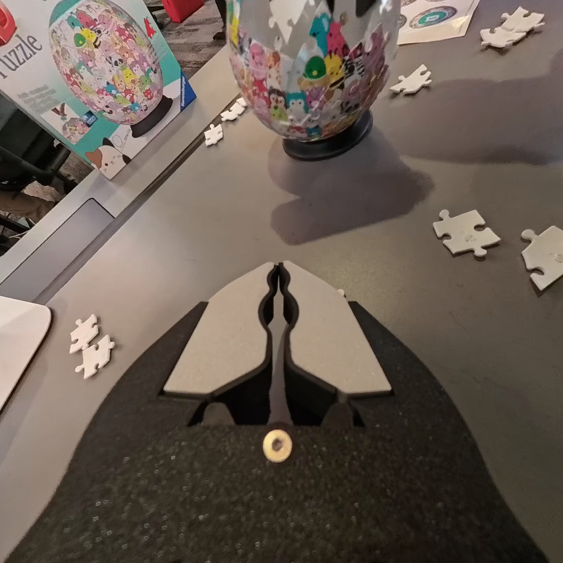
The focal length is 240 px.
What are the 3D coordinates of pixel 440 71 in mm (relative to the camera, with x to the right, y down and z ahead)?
(153, -201, 227)

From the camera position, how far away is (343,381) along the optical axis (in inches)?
2.58

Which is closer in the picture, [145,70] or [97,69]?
[97,69]

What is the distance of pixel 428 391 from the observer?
63 mm

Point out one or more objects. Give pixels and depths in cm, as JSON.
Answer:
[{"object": "grey table", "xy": [198, 237], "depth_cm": 23.6}, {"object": "puzzle ball", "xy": [310, 82], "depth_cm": 15.4}, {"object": "printed sheet", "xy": [435, 18], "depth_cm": 26.4}, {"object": "puzzle box", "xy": [91, 76], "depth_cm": 28.5}, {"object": "black stand", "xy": [329, 143], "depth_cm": 22.3}]

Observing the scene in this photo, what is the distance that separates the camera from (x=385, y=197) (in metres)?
0.187

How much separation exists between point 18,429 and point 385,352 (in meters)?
0.310

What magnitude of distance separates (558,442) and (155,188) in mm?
394

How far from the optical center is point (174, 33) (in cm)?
291.8

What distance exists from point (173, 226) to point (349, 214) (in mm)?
185

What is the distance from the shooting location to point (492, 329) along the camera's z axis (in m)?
0.130

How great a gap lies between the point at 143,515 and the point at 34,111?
410 millimetres

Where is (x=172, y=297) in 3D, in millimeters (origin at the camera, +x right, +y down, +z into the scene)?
(-98, 15, 213)

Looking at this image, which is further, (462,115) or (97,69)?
(97,69)

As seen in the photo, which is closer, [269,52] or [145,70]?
[269,52]

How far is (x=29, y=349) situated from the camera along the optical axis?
0.239 m

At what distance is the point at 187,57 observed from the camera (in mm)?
2405

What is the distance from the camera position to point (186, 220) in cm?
25.5
